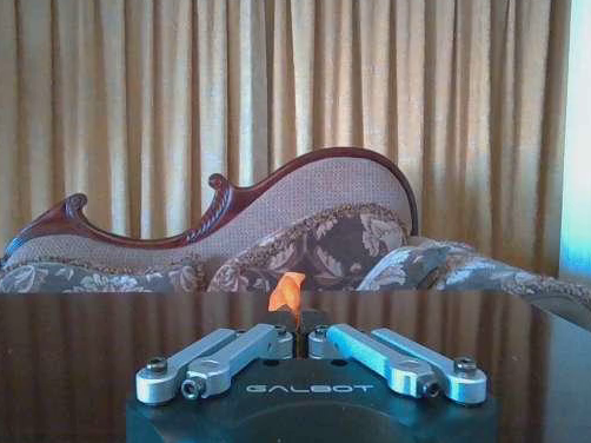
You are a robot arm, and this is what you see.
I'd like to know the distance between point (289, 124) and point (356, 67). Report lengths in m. Close to 0.456 m.
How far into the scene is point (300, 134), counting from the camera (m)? Looks like 2.388 m.
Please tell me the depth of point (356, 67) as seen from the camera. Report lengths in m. It's roughly 2.395 m from the lens.
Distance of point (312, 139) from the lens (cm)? I'd say 239.9 cm.
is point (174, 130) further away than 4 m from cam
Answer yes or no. No.
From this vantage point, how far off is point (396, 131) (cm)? About 245.0 cm.
